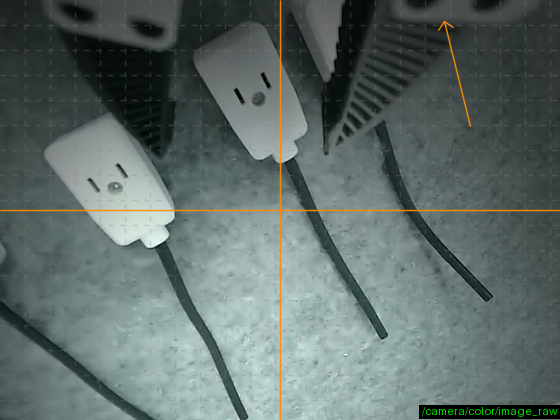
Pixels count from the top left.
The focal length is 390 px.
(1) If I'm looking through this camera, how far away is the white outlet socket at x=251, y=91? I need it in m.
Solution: 0.157 metres.
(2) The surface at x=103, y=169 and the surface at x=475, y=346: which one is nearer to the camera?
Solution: The surface at x=103, y=169.
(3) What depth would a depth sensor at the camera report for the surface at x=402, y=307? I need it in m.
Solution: 0.251 metres.
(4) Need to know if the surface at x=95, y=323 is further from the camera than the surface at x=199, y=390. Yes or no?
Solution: No.
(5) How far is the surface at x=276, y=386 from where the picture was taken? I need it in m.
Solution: 0.251 metres.
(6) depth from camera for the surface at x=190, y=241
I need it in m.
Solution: 0.197 metres.
